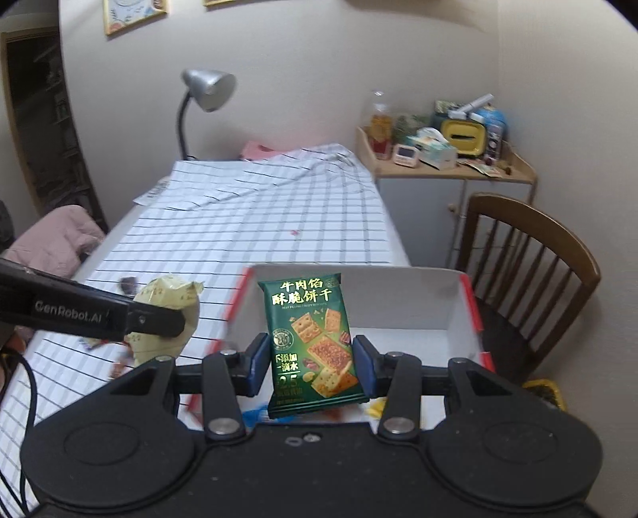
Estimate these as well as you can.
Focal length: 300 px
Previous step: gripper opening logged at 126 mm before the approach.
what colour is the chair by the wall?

dark brown

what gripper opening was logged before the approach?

126 mm

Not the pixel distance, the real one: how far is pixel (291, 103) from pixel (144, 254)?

Somewhere around 0.754 m.

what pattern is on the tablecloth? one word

grid

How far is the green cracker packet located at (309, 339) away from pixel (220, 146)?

Roughly 1.136 m.

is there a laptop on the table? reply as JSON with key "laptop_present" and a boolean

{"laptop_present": false}

